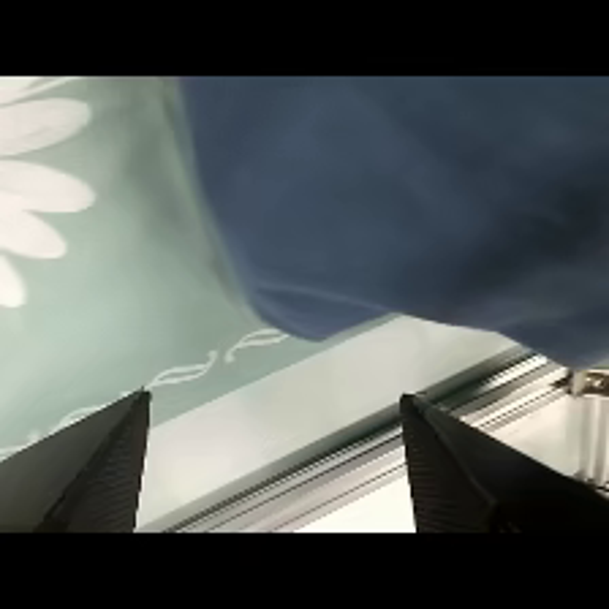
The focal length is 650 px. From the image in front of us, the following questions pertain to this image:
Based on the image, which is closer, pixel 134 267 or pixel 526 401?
pixel 134 267

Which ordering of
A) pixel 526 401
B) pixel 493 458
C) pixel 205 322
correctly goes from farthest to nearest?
1. pixel 526 401
2. pixel 205 322
3. pixel 493 458

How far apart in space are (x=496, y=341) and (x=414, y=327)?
5.1cm

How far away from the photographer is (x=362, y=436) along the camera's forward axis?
30.6cm

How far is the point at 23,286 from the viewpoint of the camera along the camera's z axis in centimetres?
21.0

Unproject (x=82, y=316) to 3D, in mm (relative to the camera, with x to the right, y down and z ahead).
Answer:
(-68, 1, 223)

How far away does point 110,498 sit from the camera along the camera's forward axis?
0.098 meters

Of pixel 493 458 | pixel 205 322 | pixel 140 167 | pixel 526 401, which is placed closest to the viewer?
pixel 493 458

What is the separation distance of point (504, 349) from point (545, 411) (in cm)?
5.4

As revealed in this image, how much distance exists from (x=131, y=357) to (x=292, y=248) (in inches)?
2.77

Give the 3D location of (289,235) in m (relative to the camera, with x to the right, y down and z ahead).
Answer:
(0.002, -0.029, 0.235)

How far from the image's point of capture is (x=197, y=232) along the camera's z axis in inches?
8.78

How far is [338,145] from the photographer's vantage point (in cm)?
22.3

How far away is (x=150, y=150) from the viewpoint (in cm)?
20.4

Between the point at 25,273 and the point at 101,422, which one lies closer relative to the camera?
the point at 101,422

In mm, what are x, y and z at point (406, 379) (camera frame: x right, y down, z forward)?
(56, 29, 298)

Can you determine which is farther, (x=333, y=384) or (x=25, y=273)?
(x=333, y=384)

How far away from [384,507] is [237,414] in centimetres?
10.8

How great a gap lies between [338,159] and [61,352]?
0.384ft

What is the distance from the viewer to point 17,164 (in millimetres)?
191

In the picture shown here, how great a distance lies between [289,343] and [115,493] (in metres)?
0.164

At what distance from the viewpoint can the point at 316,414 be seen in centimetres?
28.8

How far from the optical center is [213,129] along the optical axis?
206mm
